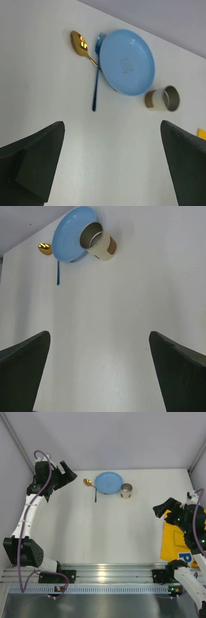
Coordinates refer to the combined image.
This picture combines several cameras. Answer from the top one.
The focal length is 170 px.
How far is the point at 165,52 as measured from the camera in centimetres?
61.4

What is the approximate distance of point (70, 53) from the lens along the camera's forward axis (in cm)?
42.9

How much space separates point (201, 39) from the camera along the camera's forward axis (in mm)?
594

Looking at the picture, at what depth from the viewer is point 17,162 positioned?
7.9 cm

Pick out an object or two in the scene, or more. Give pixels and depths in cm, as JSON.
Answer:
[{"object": "blue fork", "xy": [96, 77], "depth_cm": 45.9}, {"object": "gold spoon", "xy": [80, 45], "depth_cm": 42.0}, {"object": "metal-lined cup", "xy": [163, 99], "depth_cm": 51.5}]

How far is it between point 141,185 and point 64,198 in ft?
0.779

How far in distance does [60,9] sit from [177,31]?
384 millimetres

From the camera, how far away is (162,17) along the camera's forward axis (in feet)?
1.625

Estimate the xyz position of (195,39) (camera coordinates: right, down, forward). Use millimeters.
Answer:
(341, -233, 597)

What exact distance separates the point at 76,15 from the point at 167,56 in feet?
1.190

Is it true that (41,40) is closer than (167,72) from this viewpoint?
Yes

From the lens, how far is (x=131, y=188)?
48.1 cm

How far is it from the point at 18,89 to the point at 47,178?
0.977 feet

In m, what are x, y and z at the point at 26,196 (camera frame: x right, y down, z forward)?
(-0.039, 0.048, 0.088)

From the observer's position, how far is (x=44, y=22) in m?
0.402

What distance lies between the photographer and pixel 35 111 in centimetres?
37.5

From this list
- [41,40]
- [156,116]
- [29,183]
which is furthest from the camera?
[156,116]

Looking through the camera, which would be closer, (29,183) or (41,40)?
(29,183)
